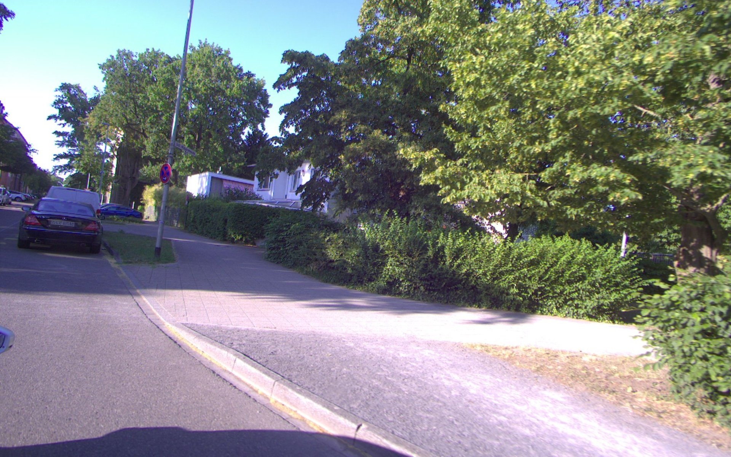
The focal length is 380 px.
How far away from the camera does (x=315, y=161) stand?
12.5 meters

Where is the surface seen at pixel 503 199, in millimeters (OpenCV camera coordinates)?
(1894, -526, 5233)

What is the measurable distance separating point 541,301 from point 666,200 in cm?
564

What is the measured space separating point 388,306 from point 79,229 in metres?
8.51

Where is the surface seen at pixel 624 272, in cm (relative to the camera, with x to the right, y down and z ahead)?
(696, 89, 1016)

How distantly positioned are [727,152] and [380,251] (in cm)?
778

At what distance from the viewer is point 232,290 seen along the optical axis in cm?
833

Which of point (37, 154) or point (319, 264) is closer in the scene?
point (319, 264)

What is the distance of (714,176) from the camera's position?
8.70 feet

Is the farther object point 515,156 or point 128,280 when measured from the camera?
point 128,280

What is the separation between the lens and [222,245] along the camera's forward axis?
806 inches

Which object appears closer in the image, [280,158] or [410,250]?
[410,250]

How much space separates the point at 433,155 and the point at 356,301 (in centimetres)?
431

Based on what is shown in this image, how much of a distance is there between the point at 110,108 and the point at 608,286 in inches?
2234

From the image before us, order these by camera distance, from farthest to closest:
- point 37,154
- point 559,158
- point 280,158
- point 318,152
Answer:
point 37,154, point 280,158, point 318,152, point 559,158

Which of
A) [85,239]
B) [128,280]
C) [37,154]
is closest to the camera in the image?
[128,280]

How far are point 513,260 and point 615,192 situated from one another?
268 inches

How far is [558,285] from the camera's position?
1006 centimetres

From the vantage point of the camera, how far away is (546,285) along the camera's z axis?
10063 mm

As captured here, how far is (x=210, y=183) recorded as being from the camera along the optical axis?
42.3 meters

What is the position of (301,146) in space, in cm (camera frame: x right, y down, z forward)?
(-277, -376, 1585)

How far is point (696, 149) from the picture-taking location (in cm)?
314

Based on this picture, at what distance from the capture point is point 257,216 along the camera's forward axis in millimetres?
21531
